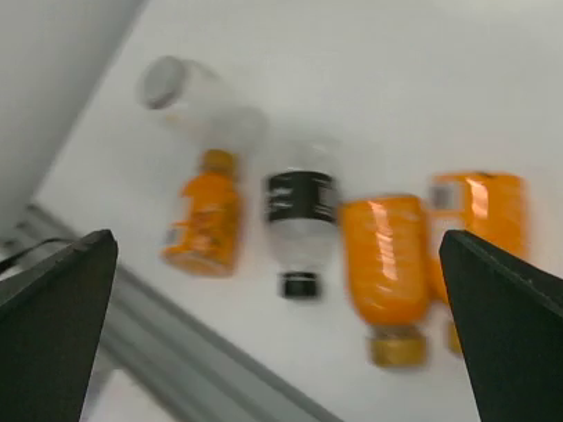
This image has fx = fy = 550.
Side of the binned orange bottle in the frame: right.
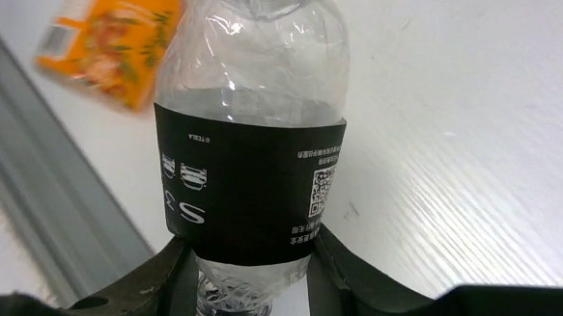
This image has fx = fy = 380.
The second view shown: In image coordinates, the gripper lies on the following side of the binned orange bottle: right.
